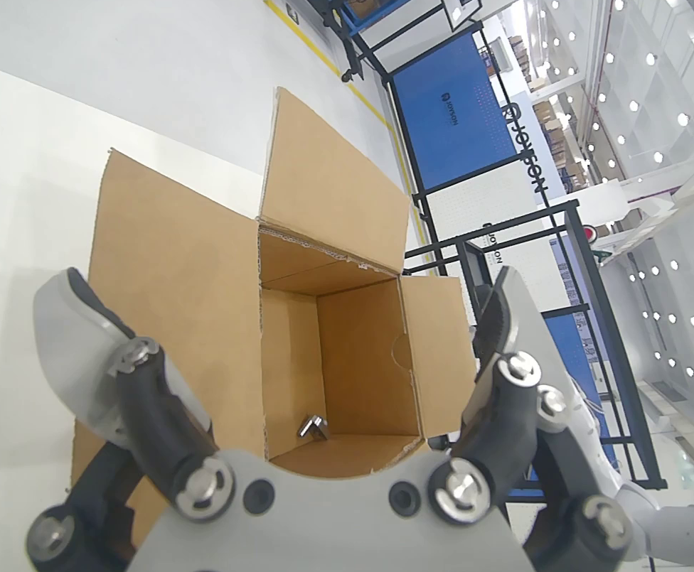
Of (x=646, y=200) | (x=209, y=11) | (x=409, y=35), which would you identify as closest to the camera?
(x=209, y=11)

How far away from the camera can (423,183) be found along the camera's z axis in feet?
11.284

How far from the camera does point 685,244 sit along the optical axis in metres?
4.108

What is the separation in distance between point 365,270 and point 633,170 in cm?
567.8

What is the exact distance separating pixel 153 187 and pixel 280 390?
35.1cm

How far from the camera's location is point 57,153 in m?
0.281

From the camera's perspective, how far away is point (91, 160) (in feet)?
1.005

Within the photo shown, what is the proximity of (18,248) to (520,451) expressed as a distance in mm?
349

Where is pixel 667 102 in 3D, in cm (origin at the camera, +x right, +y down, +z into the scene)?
(371.2, -209.5, 362.8)

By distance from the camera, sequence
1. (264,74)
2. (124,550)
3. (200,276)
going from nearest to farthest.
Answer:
(124,550), (200,276), (264,74)

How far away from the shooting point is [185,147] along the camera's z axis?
0.411 meters

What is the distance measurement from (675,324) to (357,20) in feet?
17.824

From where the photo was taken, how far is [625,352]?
0.945 meters

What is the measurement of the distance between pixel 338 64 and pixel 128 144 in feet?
9.345

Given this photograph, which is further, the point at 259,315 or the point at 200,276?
the point at 259,315

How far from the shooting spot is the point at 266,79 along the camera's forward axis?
1.729m

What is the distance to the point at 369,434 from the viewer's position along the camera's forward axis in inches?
19.97

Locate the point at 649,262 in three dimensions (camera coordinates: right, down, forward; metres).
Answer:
(4.136, -0.310, 4.580)

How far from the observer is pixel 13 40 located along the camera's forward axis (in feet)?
2.436

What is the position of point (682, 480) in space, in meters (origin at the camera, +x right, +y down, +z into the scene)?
(3.759, 2.196, 3.746)

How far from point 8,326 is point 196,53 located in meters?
1.535

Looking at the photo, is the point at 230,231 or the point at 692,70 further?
the point at 692,70

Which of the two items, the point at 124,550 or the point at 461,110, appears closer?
the point at 124,550
